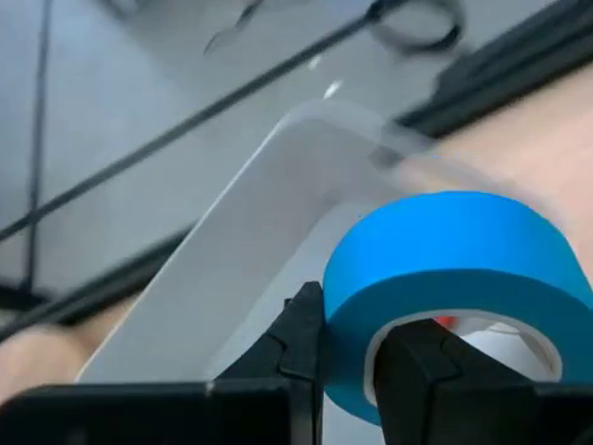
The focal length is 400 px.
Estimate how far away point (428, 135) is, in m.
0.244
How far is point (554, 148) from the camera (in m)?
0.220
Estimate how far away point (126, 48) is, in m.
2.117
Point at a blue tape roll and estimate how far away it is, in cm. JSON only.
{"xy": [462, 272], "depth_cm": 6.9}
